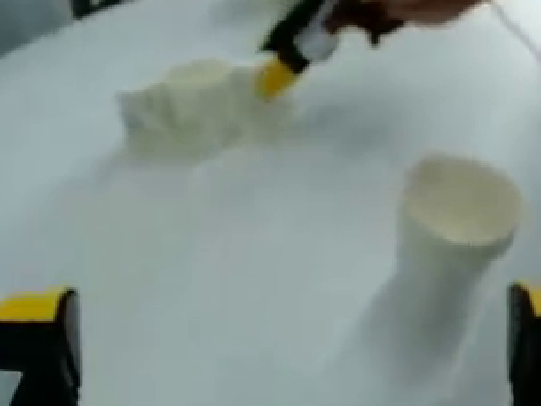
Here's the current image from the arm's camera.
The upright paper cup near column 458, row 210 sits 0.19 metres from the camera.
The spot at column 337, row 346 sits 0.24 metres from the camera.
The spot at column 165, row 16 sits 0.83 metres from the camera.
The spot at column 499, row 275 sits 0.26 metres from the camera.
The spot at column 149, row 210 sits 0.35 metres from the camera.
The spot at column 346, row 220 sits 0.32 metres from the camera.
